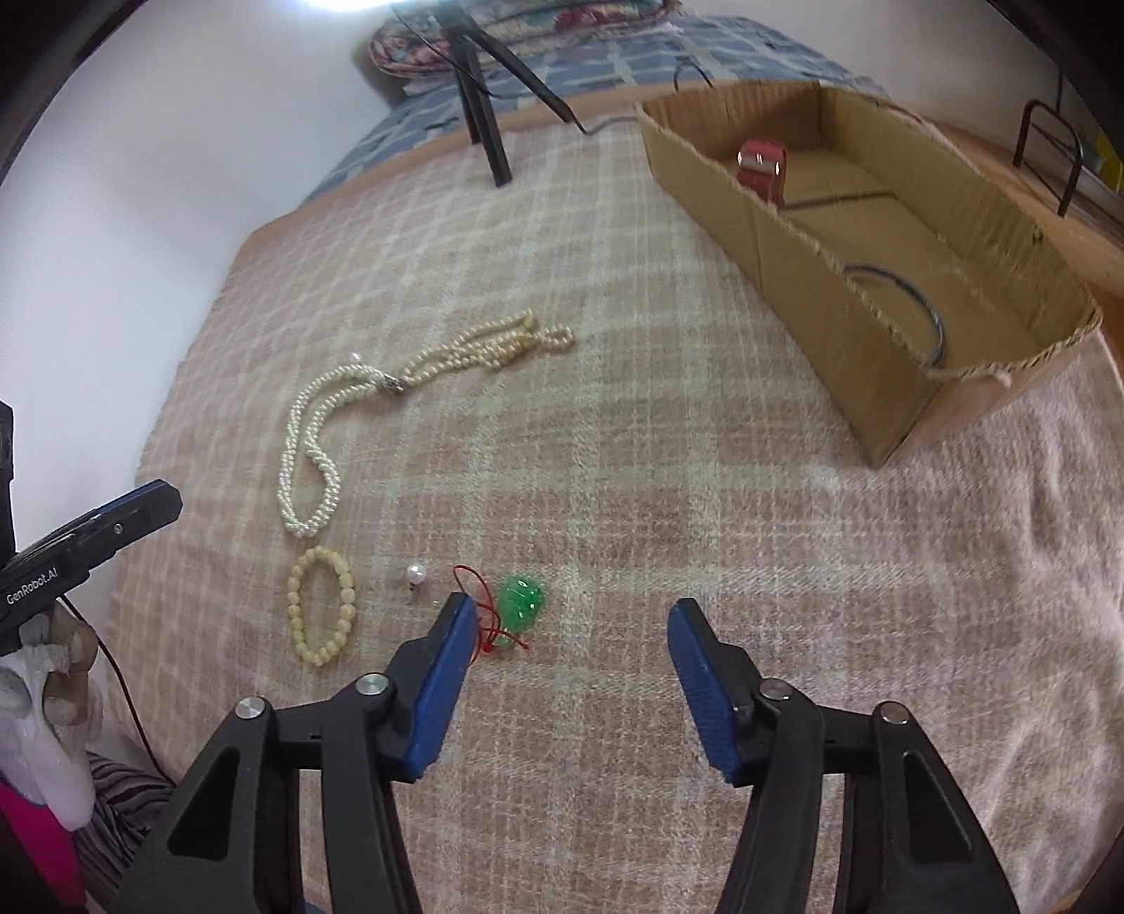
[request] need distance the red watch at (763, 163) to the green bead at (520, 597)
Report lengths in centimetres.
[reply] 22.6 cm
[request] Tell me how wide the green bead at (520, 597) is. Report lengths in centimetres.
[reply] 1.8 cm
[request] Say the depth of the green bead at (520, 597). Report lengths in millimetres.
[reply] 165 mm
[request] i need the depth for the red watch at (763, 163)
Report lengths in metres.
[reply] 0.145 m
